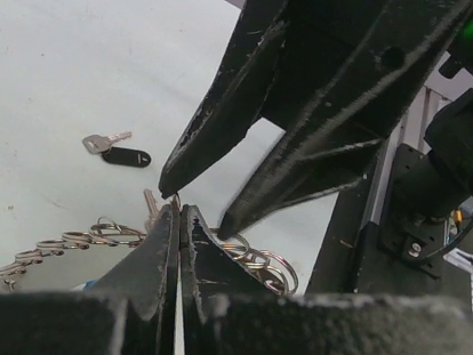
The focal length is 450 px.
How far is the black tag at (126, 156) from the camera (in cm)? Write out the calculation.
Real size ≈ 4.7 cm
Endpoints: (101, 153), (149, 160)
Apparent size = √((149 - 101)² + (160 - 153)²) = 49 px
Distance = focal length × real size / apparent size = 450 × 4.7 / 49 = 43.2 cm
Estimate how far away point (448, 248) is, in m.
0.470
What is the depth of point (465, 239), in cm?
50.6
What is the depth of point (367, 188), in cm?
53.4
